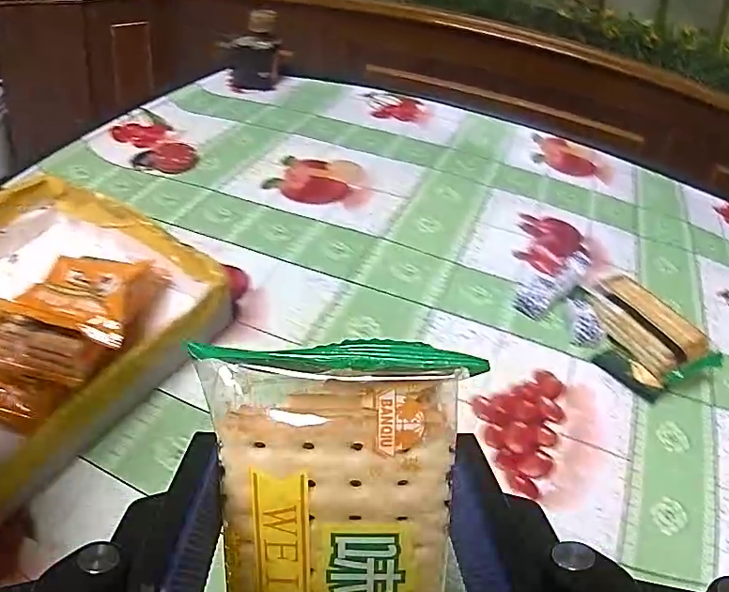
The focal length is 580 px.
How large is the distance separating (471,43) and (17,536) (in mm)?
1251

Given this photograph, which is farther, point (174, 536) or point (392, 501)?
point (392, 501)

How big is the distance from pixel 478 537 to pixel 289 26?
55.44 inches

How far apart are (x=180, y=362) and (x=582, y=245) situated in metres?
0.332

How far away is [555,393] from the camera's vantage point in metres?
0.326

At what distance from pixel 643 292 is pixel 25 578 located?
0.408 metres

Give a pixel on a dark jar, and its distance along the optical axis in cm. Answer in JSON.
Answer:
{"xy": [258, 50], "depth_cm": 62.3}

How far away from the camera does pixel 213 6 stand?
1.312 meters

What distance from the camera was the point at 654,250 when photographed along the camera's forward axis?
0.470 metres

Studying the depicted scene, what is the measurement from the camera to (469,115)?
63.5cm

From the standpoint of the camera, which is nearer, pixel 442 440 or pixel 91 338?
pixel 442 440

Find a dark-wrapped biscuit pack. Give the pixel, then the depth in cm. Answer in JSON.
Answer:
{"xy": [643, 332], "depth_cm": 33.8}

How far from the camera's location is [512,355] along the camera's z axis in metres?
0.347

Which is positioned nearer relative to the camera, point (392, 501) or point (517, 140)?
point (392, 501)

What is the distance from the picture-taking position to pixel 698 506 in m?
0.268

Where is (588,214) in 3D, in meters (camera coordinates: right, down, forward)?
(0.206, -0.074, 0.500)

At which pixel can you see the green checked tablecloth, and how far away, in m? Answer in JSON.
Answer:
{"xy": [674, 430], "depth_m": 0.312}

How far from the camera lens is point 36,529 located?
21.9cm

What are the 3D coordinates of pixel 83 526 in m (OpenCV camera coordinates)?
(-0.127, 0.106, 0.226)

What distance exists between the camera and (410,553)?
0.100 metres
